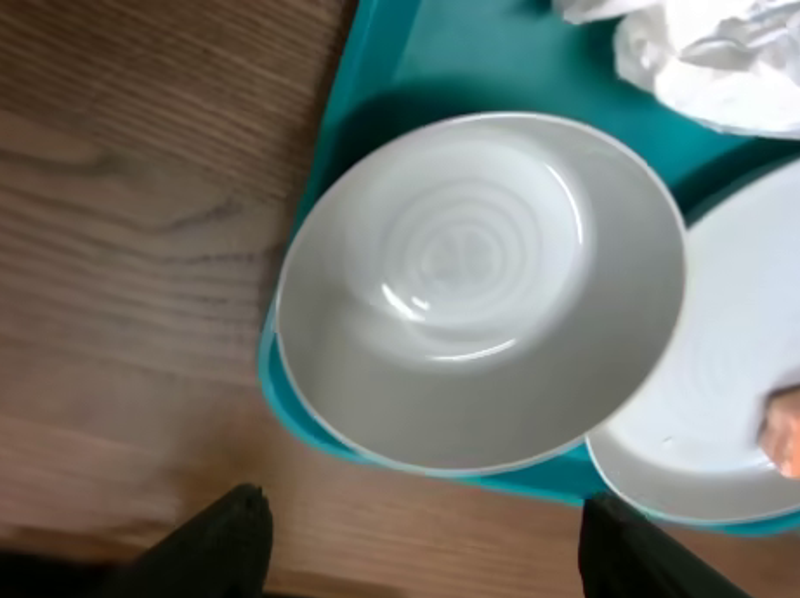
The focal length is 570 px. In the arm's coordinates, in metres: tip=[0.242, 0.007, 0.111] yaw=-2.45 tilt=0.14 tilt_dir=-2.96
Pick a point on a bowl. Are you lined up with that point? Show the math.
Bowl: at (481, 295)
Where the gripper would land: (384, 249)
Offset right in the picture ≈ 0.035 m
Offset up in the picture ≈ -0.021 m
Picture right, in the arm's axes = (cos(yaw), sin(yaw)) = (cos(-2.45), sin(-2.45)) = (-0.770, -0.638)
Picture up, in the arm's axes = (-sin(yaw), cos(yaw)) = (0.638, -0.770)
Move = offset right × picture right + offset up × picture up = 0.035 × (-0.770, -0.638) + (-0.021) × (0.638, -0.770) = (-0.040, -0.006) m
Target = tip + move = (0.242, 0.007) + (-0.040, -0.006) = (0.202, 0.001) m
Length of the move = √((-0.040)² + (-0.006)²) = 0.040 m
Lined up (within 0.02 m)? 0.040 ≥ 0.02, so no
